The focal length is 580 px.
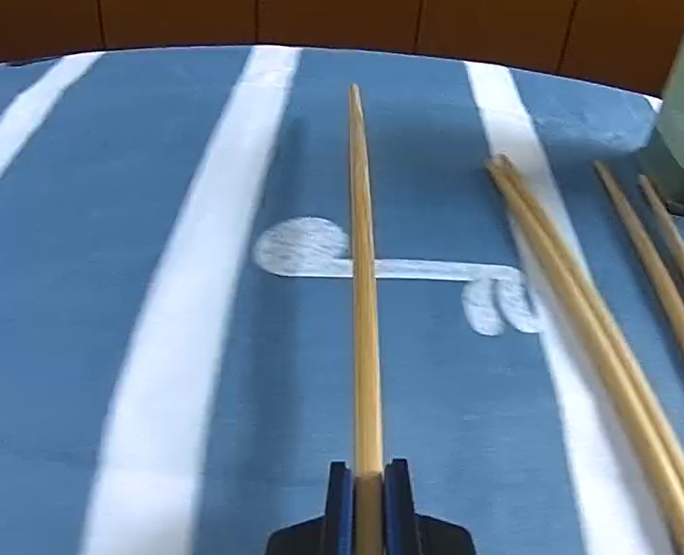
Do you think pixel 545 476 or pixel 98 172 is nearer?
pixel 545 476

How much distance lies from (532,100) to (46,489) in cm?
31.1

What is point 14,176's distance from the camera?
236mm

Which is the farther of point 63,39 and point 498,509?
point 63,39

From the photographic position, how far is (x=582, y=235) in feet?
0.744

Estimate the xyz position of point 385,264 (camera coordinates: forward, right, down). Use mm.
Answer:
(203, 15, -5)

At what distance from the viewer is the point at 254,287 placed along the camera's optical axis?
0.191 metres

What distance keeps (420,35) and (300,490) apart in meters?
1.329

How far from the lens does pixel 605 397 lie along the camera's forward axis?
16.6 centimetres

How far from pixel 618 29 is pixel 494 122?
1269 millimetres

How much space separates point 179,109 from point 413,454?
21.5cm

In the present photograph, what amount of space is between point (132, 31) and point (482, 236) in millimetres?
1296

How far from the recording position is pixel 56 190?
0.749 ft

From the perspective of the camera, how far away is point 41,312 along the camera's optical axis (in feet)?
0.583

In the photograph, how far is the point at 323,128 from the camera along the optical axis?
0.270 m

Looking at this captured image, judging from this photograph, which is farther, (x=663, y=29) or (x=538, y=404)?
(x=663, y=29)

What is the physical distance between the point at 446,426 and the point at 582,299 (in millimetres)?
74

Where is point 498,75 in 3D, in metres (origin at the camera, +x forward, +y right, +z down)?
(0.338, 0.096, -0.129)

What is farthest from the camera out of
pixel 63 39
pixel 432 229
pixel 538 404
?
pixel 63 39

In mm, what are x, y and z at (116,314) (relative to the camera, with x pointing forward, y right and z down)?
(180, -75, 11)

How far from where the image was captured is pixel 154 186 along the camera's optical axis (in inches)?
9.09

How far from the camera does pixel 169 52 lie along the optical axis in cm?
33.4

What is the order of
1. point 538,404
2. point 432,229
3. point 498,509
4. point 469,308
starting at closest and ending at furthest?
point 498,509
point 538,404
point 469,308
point 432,229
